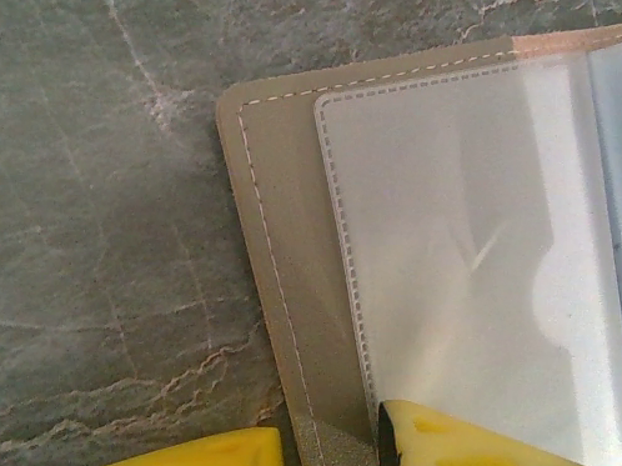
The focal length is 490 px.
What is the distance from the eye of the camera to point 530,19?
0.347 ft

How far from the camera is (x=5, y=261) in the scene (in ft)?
0.259

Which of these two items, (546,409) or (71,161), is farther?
(546,409)

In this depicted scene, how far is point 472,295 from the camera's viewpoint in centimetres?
9.8

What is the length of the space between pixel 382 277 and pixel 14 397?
0.066 metres

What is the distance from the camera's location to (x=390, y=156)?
0.092 metres

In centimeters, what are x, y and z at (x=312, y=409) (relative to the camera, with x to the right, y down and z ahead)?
(0.0, 3.4, 9.3)

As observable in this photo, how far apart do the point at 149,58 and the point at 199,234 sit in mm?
31

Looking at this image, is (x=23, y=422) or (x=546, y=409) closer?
(x=23, y=422)

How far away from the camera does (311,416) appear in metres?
0.093

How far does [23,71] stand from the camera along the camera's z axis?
7.9 cm

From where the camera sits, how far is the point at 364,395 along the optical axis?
94mm

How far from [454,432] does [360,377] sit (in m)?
0.023

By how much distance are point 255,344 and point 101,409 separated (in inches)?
1.11

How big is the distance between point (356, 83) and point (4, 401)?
8.1cm

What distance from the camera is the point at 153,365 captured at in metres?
0.086

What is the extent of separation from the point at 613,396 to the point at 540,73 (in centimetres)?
7.3

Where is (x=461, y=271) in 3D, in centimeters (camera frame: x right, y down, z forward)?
(3.0, 0.8, 9.7)

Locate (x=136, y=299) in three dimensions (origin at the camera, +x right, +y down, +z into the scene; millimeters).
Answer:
(-30, 11, 85)

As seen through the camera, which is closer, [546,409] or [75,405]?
[75,405]

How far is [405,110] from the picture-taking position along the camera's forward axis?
0.093 metres
